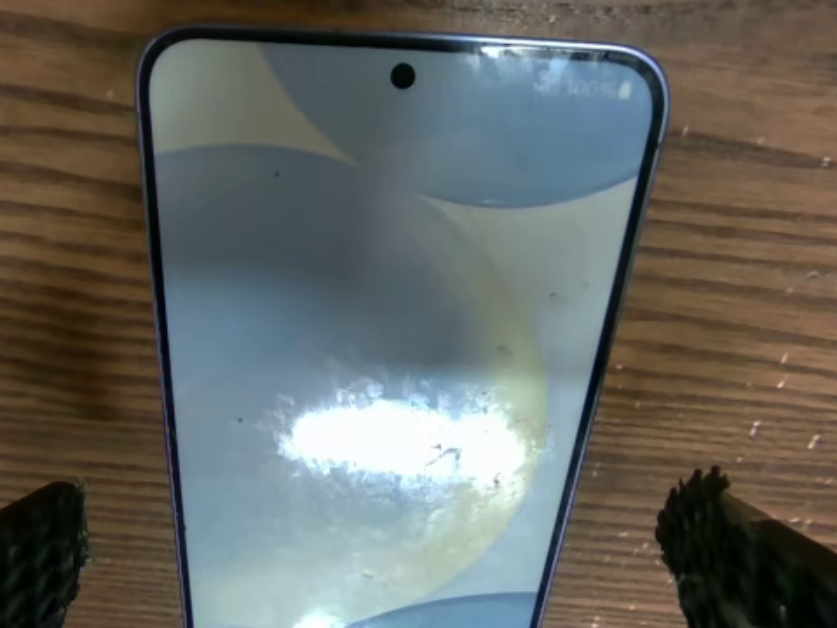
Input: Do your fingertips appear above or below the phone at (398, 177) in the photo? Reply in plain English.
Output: In the photo, the fingertips are below the phone at (398, 177).
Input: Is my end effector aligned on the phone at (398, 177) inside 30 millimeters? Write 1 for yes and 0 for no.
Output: 0
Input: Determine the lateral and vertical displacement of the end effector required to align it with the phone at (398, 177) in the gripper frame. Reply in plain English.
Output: Shift 7 millimeters to the right and 52 millimeters up.
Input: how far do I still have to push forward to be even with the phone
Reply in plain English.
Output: Close to 23 millimeters.
